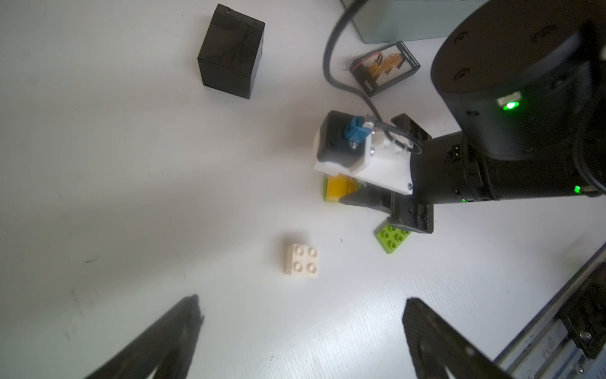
| the spot at pixel 227,276 depth | 244 mm. |
| depth of the spot at pixel 448,341 | 67 mm. |
| the spot at pixel 455,344 distance from viewpoint | 66 mm. |
| the spot at pixel 353,268 depth value | 284 mm. |
| the spot at pixel 448,341 to the spot at pixel 136,291 dist | 271 mm. |
